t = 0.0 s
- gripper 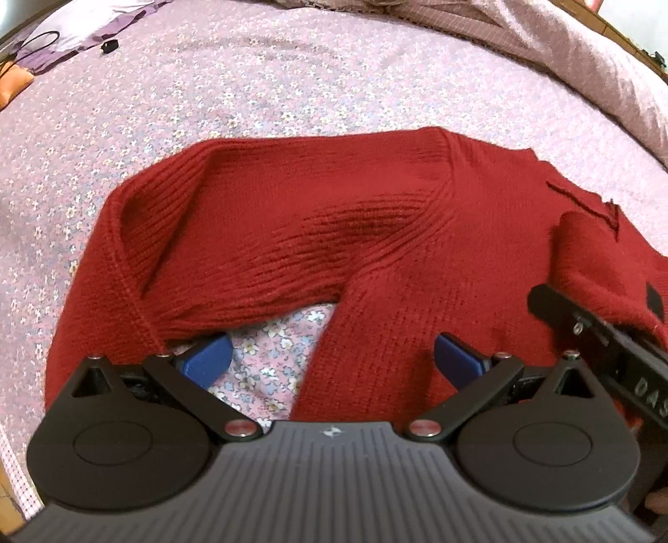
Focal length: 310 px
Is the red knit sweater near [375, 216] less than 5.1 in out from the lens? No.
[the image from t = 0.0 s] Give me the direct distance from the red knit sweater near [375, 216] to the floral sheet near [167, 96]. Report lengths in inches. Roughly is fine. Between the red knit sweater near [375, 216] and the floral sheet near [167, 96], the distance is 10 in.
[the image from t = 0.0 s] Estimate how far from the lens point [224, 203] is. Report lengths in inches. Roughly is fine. Point [224, 203] has a depth from the camera of 7 in.
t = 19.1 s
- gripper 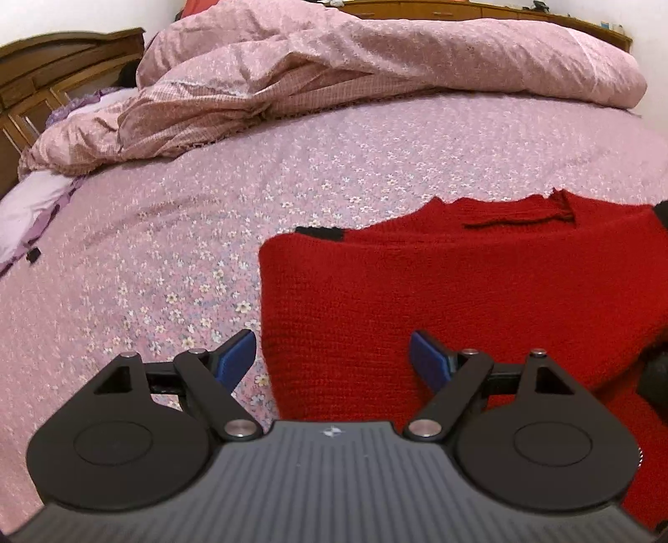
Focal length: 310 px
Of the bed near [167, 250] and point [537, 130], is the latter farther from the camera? Yes.
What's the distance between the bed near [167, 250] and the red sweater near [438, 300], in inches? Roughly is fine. The distance of the bed near [167, 250] from the red sweater near [438, 300] is about 10 in.
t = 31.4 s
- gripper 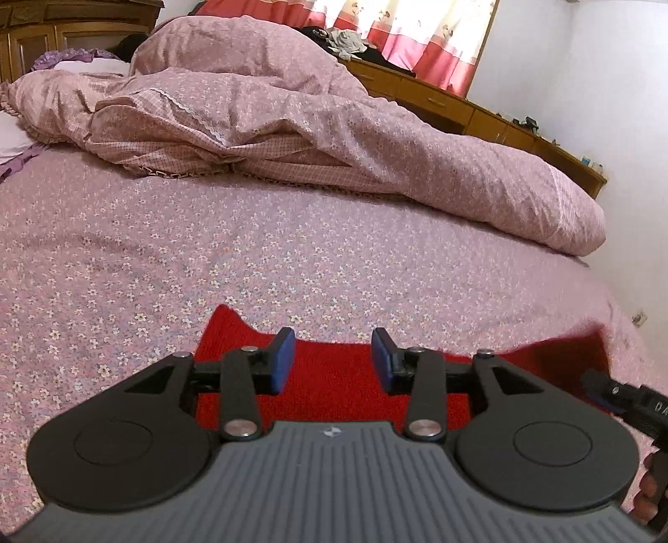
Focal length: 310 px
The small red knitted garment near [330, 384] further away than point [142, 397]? Yes.
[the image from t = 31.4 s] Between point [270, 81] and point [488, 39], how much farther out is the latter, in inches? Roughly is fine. Subtracting the depth of point [270, 81] from that of point [488, 39] gives 46 in.
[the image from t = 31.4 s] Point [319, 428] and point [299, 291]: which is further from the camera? Between point [319, 428] and point [299, 291], the one lying at greater depth is point [299, 291].
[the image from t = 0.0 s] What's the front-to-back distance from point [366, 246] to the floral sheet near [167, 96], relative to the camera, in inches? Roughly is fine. The floral sheet near [167, 96] is farther from the camera than point [366, 246] by 3 in.
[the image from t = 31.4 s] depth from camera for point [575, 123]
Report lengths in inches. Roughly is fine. Point [575, 123] has a depth from the camera of 68 in.
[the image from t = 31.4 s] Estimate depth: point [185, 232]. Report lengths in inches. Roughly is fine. The estimated depth of point [185, 232] from the camera is 15 in.
